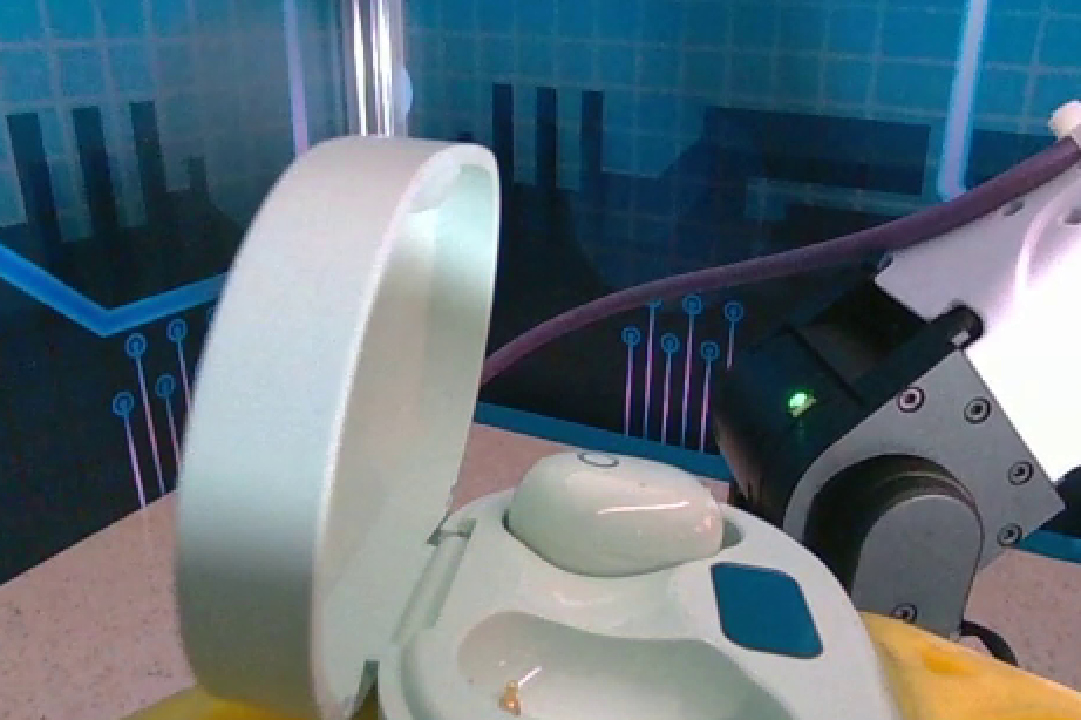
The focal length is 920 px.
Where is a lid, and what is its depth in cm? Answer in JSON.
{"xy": [336, 388], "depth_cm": 5.6}
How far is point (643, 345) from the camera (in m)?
0.807
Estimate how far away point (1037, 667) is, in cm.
54.9
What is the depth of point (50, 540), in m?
0.622
